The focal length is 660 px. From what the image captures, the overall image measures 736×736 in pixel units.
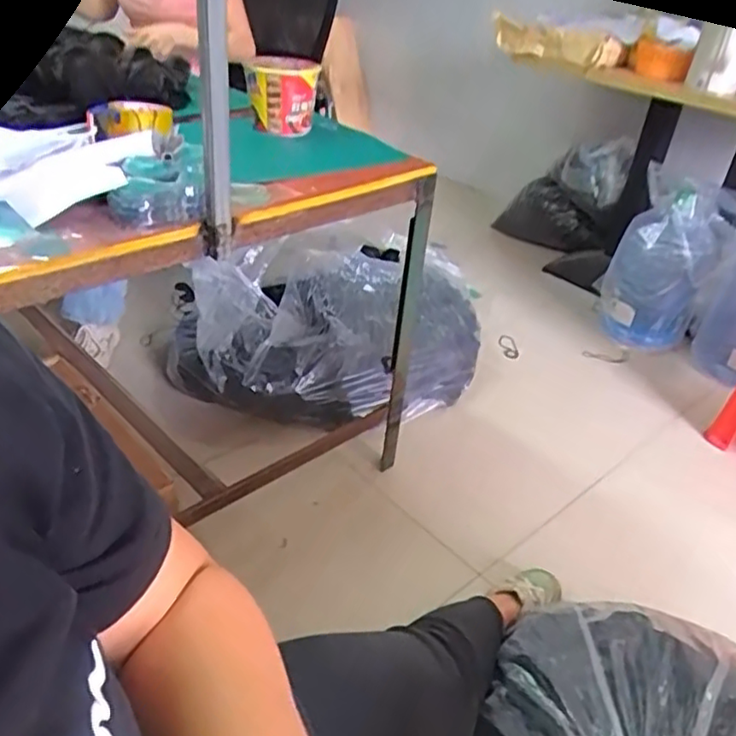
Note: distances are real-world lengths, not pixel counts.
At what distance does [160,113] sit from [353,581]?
0.982 meters

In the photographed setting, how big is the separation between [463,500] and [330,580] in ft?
1.634

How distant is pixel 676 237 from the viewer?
202.2cm

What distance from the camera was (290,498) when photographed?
1.503 metres

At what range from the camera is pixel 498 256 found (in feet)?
8.808

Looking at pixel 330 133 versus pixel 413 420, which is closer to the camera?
pixel 330 133

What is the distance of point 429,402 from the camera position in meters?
1.792

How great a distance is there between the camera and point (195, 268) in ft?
6.047

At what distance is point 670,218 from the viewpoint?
6.477 ft

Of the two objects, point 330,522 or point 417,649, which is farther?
point 330,522

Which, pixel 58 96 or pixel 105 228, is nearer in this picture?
pixel 105 228

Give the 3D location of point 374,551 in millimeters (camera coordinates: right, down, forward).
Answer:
(14, 399, 1446)

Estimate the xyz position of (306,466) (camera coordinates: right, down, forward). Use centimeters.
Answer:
(-14.1, 22.7, 152.8)

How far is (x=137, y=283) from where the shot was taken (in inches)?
86.61

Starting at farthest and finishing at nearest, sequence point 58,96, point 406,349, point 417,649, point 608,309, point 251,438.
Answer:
point 608,309
point 251,438
point 406,349
point 58,96
point 417,649

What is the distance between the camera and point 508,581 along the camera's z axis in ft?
4.022

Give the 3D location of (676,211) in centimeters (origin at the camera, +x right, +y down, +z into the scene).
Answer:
(90.1, -45.7, 193.6)

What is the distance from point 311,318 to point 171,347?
0.451 metres

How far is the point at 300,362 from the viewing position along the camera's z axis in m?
1.644

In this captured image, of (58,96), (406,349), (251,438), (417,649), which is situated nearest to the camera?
(417,649)

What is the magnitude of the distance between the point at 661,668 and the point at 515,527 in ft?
2.449

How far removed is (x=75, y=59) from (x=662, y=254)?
1758 mm

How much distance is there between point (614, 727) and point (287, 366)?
3.476 ft
